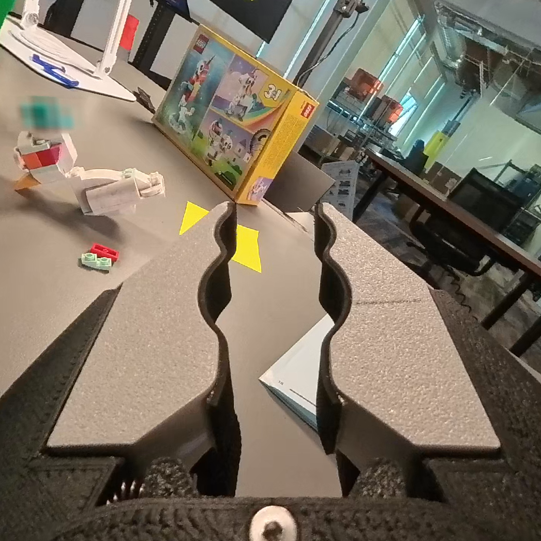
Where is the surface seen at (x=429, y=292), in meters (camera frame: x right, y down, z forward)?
(0.036, 0.004, 0.094)

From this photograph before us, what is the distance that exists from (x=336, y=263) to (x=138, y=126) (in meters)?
0.48

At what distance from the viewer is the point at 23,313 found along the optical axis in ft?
0.63

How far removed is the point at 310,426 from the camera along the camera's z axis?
235 millimetres

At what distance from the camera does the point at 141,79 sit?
757 mm

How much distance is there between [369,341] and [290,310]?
252mm

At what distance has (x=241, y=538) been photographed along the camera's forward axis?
5.2 cm

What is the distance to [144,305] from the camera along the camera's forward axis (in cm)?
9.2

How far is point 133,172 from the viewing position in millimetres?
284

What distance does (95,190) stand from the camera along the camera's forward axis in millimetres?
270

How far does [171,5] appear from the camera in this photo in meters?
1.54

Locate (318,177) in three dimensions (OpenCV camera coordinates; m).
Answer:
(0.075, -0.149, 0.643)

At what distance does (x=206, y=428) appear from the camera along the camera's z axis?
7.3 cm

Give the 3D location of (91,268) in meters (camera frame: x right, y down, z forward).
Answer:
(-0.104, -0.002, 0.243)

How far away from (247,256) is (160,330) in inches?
11.31
